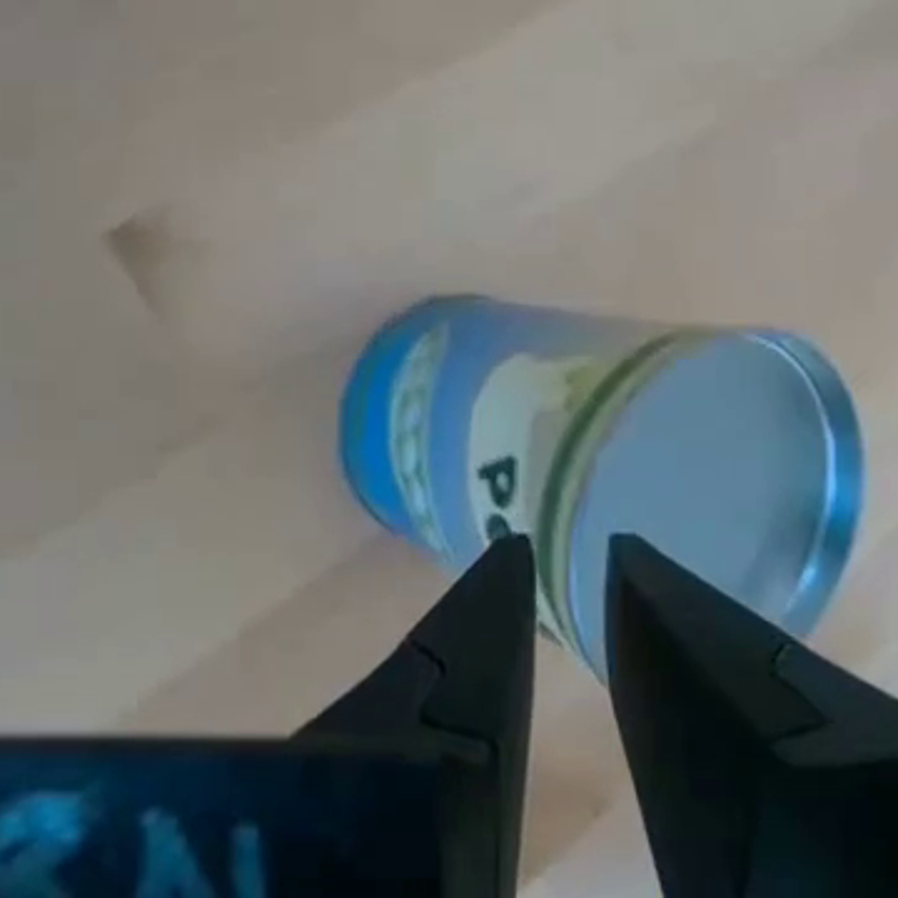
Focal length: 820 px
<question>lateral delta fingertips to the blue-and-green labelled can
Roughly is fine.</question>
<answer>1 cm right</answer>
<question>Quick one: in the hand's frame, is the blue-and-green labelled can up or down from the tool line, and how far? Roughly is fine.</question>
<answer>1 cm up</answer>
